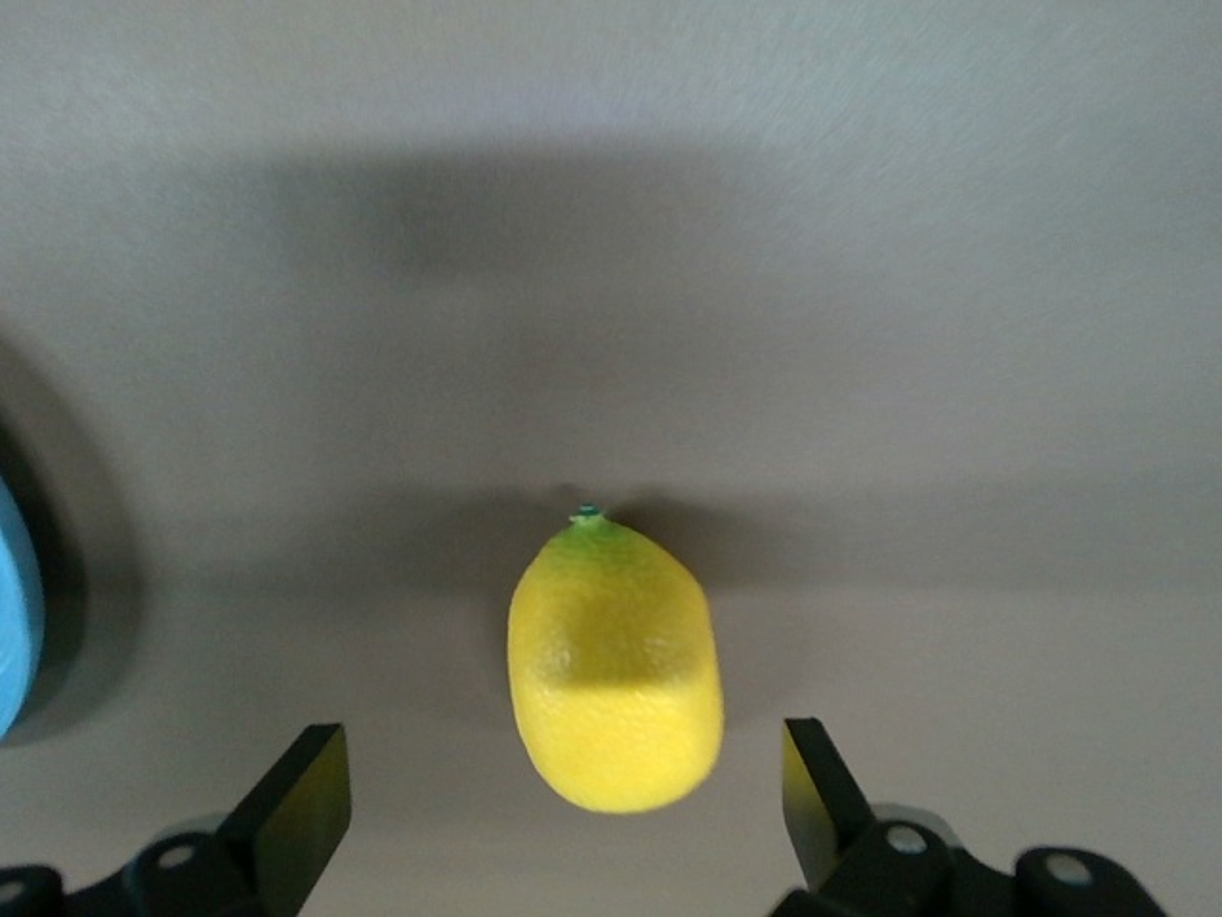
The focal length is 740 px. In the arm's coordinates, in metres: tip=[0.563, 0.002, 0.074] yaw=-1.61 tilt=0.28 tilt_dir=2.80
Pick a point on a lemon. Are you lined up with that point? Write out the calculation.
Lemon: at (613, 654)
Where the gripper would land: (579, 666)
Error right in the image ≈ 0.009 m
Error up in the image ≈ 0.002 m
Image right, in the arm's axes = (cos(yaw), sin(yaw)) = (cos(-1.61), sin(-1.61)) = (-0.039, -0.999)
Image up, in the arm's axes = (-sin(yaw), cos(yaw)) = (0.999, -0.039)
Move = error right × image right + error up × image up = 0.009 × (-0.039, -0.999) + 0.002 × (0.999, -0.039) = (0.002, -0.009) m
Target = tip + move = (0.563, 0.002) + (0.002, -0.009) = (0.565, -0.007) m
Length of the move = √(0.002² + (-0.009)²) = 0.009 m
Lined up (within 0.02 m)? 0.009 < 0.02, so yes
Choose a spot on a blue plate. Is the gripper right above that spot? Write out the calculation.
Blue plate: at (20, 564)
Where the gripper would land: (579, 666)
Error right in the image ≈ -0.179 m
Error up in the image ≈ 0.003 m
Image right, in the arm's axes = (cos(yaw), sin(yaw)) = (cos(-1.61), sin(-1.61)) = (-0.039, -0.999)
Image up, in the arm's axes = (-sin(yaw), cos(yaw)) = (0.999, -0.039)
Move = error right × image right + error up × image up = -0.179 × (-0.039, -0.999) + 0.003 × (0.999, -0.039) = (0.010, 0.179) m
Target = tip + move = (0.563, 0.002) + (0.010, 0.179) = (0.573, 0.181) m
Length of the move = √(0.010² + 0.179²) = 0.179 m
Lined up (within 0.02 m)? 0.179 ≥ 0.02, so no
